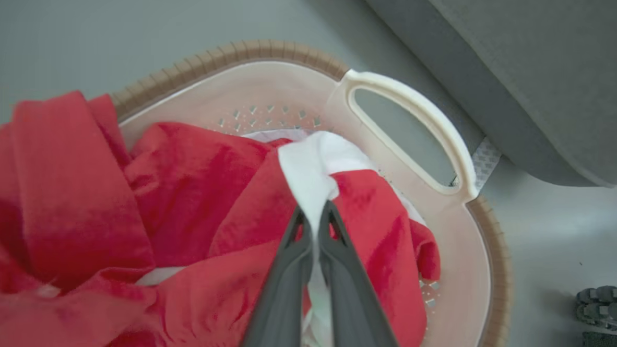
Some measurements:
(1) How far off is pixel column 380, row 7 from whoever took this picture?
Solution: about 35.5 cm
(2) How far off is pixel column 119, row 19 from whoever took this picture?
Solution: about 31.2 cm
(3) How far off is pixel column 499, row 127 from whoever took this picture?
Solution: about 32.9 cm
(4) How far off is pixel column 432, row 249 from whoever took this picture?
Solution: about 16.4 cm
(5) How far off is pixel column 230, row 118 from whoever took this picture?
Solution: about 19.8 cm
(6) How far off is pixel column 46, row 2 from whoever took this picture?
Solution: about 29.4 cm
